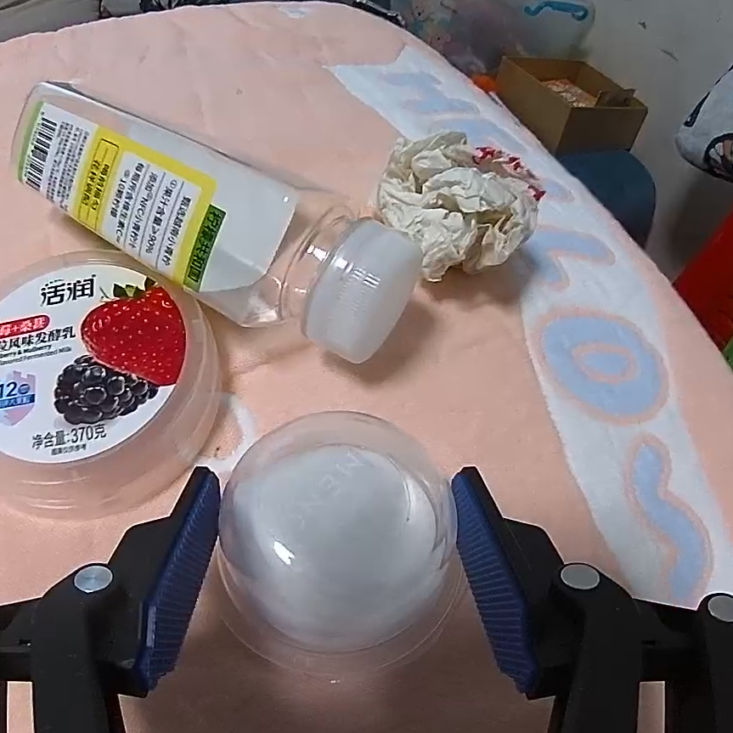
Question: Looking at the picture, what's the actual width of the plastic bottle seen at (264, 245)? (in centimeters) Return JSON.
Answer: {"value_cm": 3.9}

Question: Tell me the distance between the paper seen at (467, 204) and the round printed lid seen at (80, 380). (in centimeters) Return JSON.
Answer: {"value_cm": 13.2}

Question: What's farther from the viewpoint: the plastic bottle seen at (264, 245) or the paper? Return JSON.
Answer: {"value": "paper"}

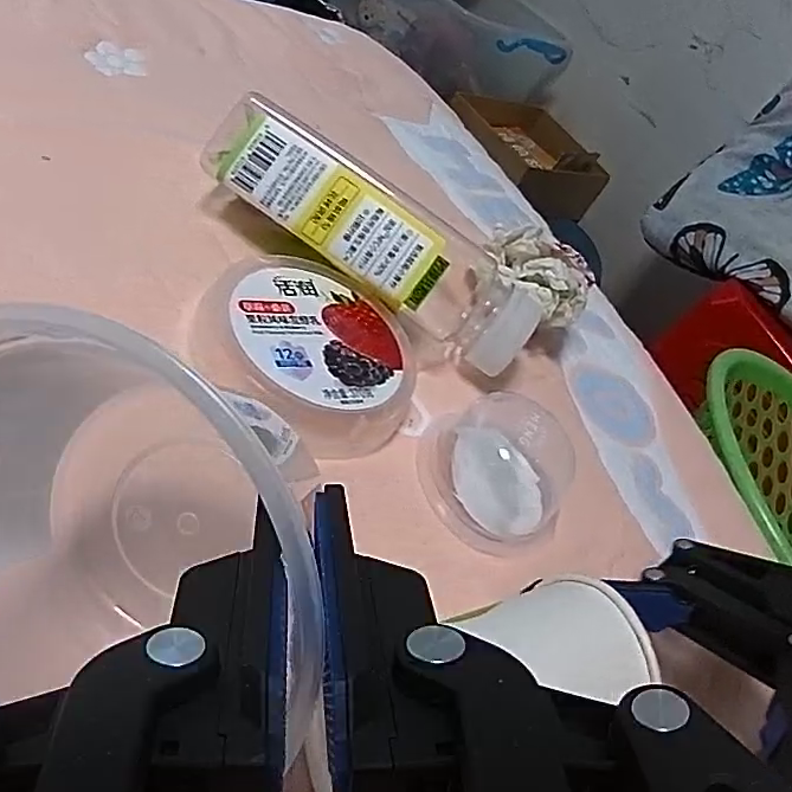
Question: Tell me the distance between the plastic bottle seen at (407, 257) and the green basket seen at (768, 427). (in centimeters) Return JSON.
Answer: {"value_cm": 45.3}

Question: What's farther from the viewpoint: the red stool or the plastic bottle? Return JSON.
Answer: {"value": "red stool"}

